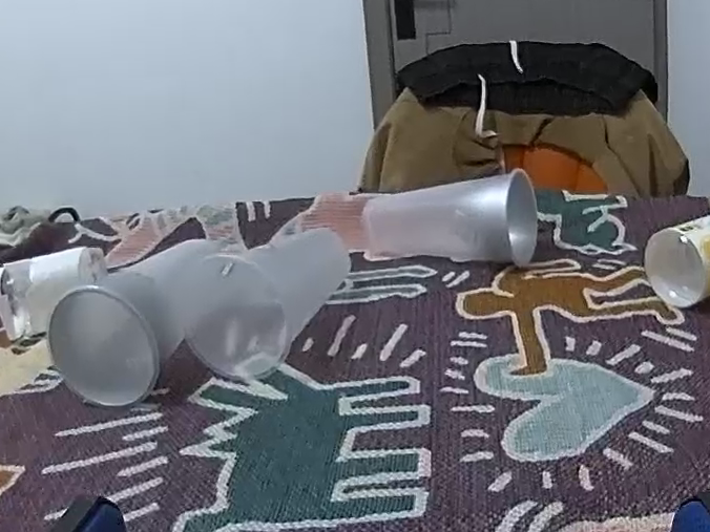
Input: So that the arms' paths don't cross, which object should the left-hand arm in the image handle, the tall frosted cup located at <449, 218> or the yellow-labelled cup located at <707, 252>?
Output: The tall frosted cup.
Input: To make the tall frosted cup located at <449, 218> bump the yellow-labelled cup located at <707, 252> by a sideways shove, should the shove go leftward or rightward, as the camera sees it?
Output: Rightward.
